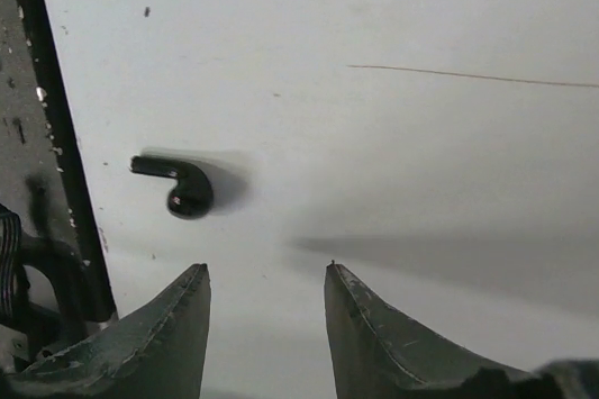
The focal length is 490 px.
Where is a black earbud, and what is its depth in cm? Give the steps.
Position in the image: (192, 192)
Edge pixels: (153, 156), (207, 213)
Size in the image = sqrt((207 - 153)^2 + (213 - 156)^2) = 79 px
Actual size ≈ 2.6 cm
Depth = focal length * actual size / size in the image = 490 * 2.6 / 79 = 16.1 cm
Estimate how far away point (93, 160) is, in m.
0.17
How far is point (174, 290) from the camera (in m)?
0.12
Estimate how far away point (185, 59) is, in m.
0.14
